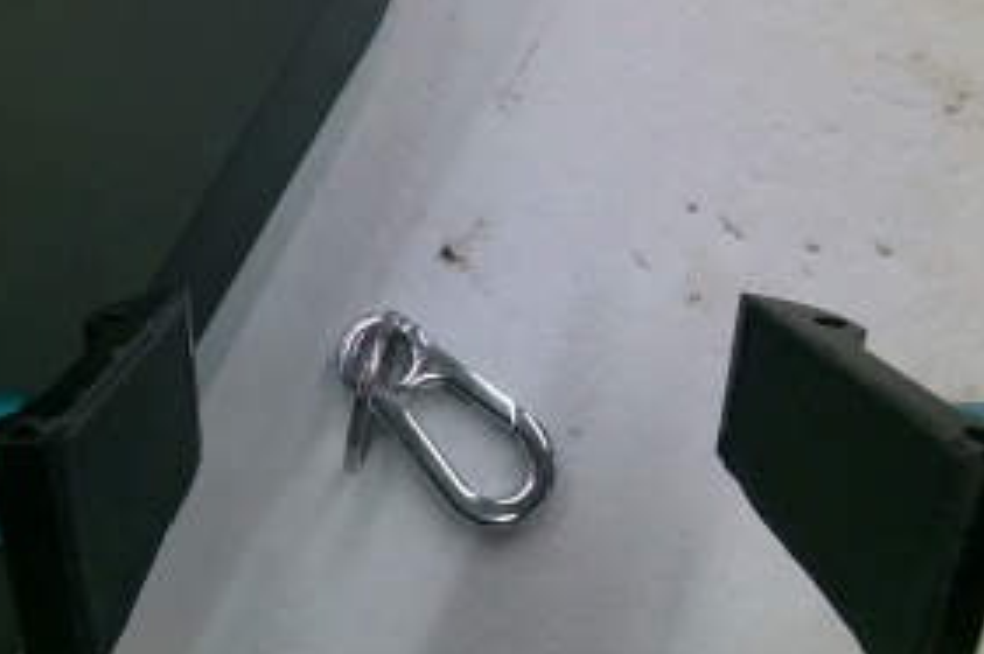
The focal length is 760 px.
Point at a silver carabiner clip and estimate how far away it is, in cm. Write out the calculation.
Pixel: (383, 379)
Edge pixels: (336, 361), (530, 512)
Size in the image = √((530 − 336)² + (512 − 361)²) = 246 px
True size ≈ 4.7 cm
Depth = focal length × true size ÷ size in the image = 760 × 4.7 ÷ 246 = 14.5 cm
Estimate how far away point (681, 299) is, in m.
0.15
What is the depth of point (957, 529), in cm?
6.4
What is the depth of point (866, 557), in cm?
7.5
